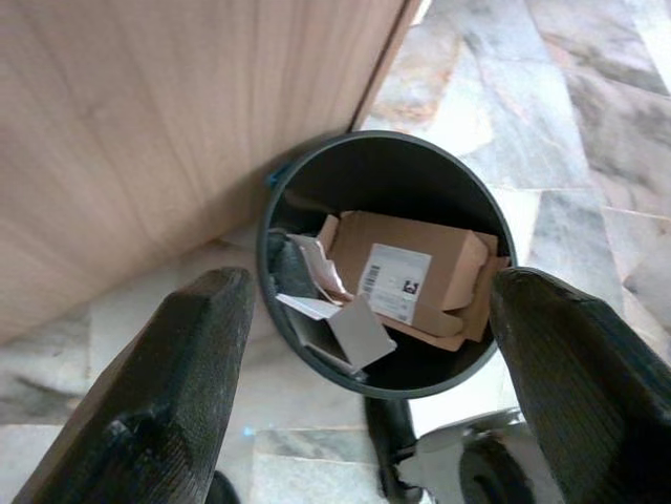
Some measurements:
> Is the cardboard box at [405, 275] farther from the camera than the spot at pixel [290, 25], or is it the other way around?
the cardboard box at [405, 275]
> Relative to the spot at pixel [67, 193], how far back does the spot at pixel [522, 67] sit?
23.4 inches
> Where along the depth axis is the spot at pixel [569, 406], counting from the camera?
2.8 inches
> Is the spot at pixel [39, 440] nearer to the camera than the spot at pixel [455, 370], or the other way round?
the spot at pixel [455, 370]
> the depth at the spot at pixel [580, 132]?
36.1 inches
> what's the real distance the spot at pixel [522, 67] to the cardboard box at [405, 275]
25.5 inches
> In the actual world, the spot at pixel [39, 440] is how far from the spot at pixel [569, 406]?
27.0 inches
